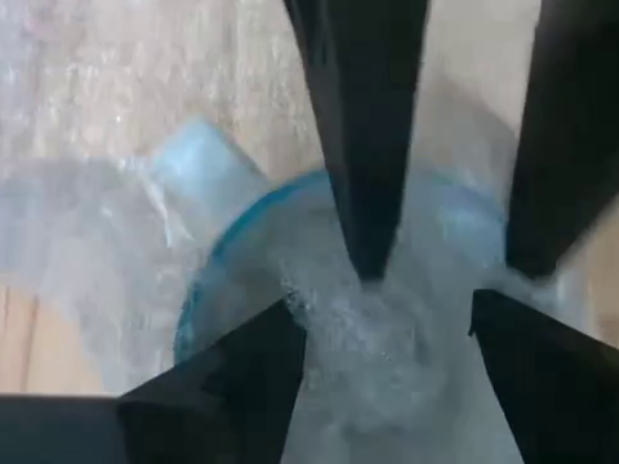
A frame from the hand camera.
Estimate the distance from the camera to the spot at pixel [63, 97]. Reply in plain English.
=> Around 196 millimetres.
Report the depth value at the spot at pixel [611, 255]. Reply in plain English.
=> 214 millimetres.
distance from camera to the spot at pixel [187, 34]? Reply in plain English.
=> It's about 201 millimetres away.
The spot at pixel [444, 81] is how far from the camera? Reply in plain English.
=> 210 millimetres, roughly.
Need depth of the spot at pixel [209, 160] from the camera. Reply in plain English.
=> About 199 millimetres.
